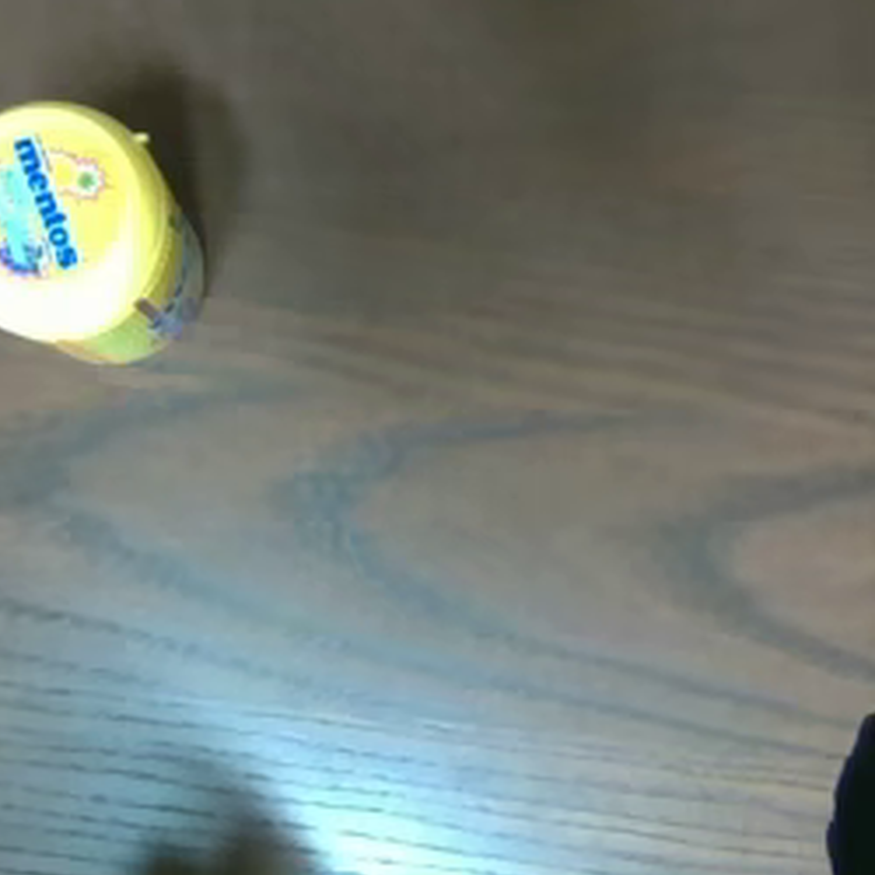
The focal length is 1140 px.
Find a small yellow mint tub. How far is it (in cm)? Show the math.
Location: (57, 232)
Edges: (22, 335), (125, 128)
Size in the image = √((125 - 22)² + (335 - 128)²) = 231 px
Physical size ≈ 5.4 cm
Distance from the camera = focal length × physical size / size in the image = 1140 × 5.4 / 231 = 26.6 cm
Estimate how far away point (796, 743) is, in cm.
33.3
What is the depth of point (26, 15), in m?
0.365
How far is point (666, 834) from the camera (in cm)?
33.2
